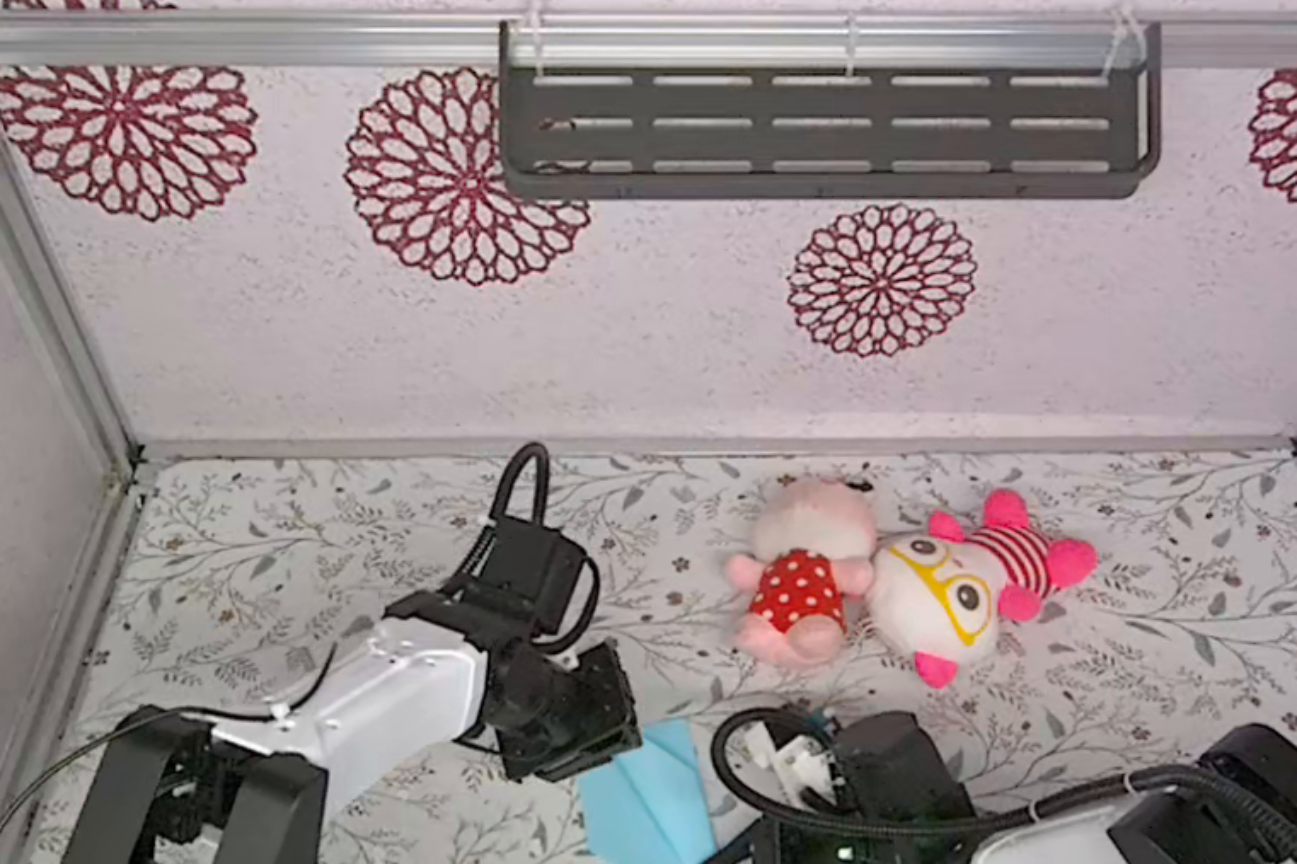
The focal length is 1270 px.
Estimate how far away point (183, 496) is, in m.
1.206
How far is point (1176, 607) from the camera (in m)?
1.125
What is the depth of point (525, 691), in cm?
75.9
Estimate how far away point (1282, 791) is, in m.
0.565
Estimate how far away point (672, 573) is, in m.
1.143
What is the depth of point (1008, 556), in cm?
106.7
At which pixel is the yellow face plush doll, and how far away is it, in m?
(939, 592), 1.026 m
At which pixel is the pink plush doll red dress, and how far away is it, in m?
(813, 541), 1.082 m
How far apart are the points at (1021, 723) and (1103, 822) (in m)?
0.429
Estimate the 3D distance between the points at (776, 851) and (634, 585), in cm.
34.4
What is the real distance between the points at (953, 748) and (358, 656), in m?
0.551
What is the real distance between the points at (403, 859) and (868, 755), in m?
0.379
